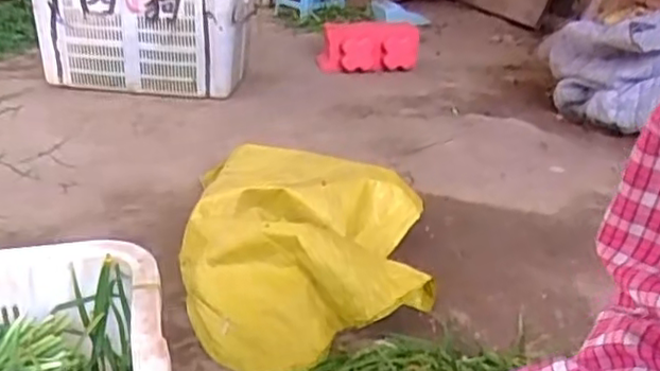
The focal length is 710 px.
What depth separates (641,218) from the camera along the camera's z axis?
353 mm

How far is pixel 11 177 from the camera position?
167.4 cm

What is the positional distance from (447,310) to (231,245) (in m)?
0.395

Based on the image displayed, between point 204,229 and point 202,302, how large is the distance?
0.128 meters

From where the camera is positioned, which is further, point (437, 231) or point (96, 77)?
point (96, 77)

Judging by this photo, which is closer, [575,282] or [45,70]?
[575,282]

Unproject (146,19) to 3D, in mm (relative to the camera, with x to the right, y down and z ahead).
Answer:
(-515, -467, 1978)

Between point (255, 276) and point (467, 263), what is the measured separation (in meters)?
0.476

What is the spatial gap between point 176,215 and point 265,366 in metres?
0.565

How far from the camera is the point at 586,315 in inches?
49.73

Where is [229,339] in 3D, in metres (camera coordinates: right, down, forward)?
(-0.159, 0.245, 1.117)

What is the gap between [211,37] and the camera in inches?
76.94

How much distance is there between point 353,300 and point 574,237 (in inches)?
24.50

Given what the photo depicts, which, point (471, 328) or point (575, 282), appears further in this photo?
point (575, 282)

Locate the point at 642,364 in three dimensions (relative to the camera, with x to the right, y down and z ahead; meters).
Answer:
(0.138, 0.079, 0.317)

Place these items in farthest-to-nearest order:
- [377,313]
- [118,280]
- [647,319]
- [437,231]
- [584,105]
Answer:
1. [584,105]
2. [437,231]
3. [377,313]
4. [118,280]
5. [647,319]

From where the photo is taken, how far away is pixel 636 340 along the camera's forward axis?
322mm

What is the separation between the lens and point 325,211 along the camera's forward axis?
1312mm

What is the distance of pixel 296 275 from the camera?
1.180 meters

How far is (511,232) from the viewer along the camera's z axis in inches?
60.71

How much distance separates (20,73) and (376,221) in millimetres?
1456

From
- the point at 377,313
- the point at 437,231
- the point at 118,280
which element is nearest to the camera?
the point at 118,280

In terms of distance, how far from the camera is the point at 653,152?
33.4cm
